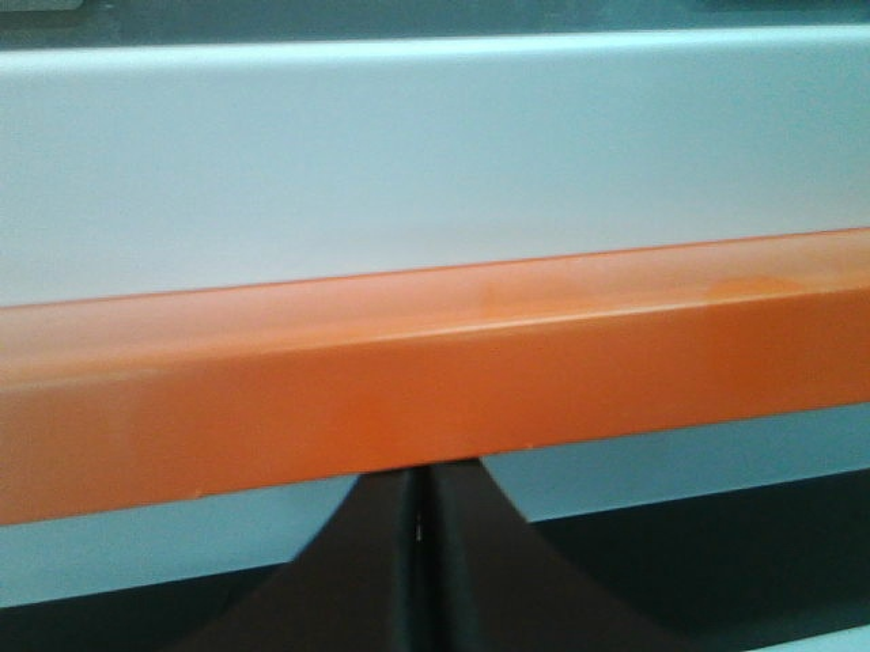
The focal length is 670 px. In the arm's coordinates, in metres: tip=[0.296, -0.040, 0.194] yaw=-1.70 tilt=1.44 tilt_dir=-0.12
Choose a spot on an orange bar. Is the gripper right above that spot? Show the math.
Orange bar: pixel (408, 394)
Where the gripper would land: (421, 464)
Error right in the image ≈ -0.002 m
Error up in the image ≈ -0.014 m (as if seen from straight overhead; perspective puts the point's pixel above the landing spot)
Image right, in the arm's axes = (cos(yaw), sin(yaw)) = (cos(-1.70), sin(-1.70)) = (-0.129, -0.992)
Image up, in the arm's axes = (-sin(yaw), cos(yaw)) = (0.992, -0.129)
Move = error right · image right + error up · image up = -0.002 · (-0.129, -0.992) + (-0.014) · (0.992, -0.129) = (-0.014, 0.004) m
Goal = tip + move = (0.296, -0.040) + (-0.014, 0.004) = (0.282, -0.036) m
Distance to move = √((-0.014)² + 0.004²) = 0.015 m
Lined up (within 0.02 m)? 0.015 < 0.02, so yes
